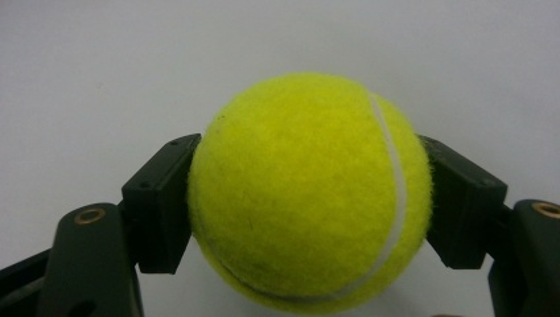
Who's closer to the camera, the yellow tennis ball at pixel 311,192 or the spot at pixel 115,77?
yellow tennis ball at pixel 311,192
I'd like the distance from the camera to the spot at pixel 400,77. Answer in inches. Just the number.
6.6
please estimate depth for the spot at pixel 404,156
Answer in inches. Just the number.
2.8
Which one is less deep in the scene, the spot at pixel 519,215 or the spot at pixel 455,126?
spot at pixel 519,215
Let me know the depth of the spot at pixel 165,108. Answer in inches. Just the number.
6.6
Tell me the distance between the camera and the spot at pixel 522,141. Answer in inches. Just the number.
5.9
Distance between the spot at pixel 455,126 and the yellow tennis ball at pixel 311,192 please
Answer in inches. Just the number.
5.1
